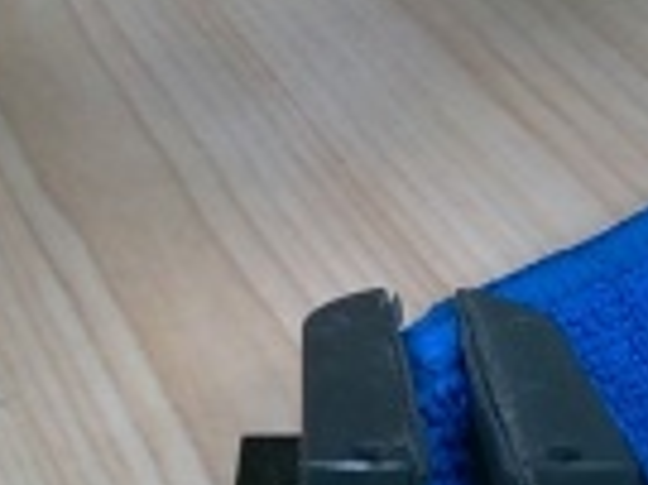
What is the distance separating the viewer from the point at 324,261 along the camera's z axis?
151 millimetres

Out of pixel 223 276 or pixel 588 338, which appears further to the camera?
pixel 223 276

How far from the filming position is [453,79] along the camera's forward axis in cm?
17.0

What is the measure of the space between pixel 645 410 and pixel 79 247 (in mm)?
86

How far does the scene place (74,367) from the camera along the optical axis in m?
0.14

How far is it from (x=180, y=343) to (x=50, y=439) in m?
0.02

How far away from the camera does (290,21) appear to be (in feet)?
0.60

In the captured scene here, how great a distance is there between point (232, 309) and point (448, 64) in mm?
56

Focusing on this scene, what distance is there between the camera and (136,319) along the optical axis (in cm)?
14.8

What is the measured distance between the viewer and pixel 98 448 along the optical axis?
0.448ft

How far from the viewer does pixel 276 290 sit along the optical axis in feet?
0.49

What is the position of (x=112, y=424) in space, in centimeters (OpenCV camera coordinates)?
(-2.8, 2.4, 13.8)

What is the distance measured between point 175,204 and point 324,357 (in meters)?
0.07

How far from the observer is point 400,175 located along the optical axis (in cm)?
15.9

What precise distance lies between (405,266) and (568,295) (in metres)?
0.03

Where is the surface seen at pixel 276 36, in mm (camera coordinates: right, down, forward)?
(-8, -35, 181)

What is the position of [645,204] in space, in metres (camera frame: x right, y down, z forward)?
(0.046, -0.005, 0.149)

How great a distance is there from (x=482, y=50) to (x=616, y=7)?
24 mm

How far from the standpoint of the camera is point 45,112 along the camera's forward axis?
176 mm
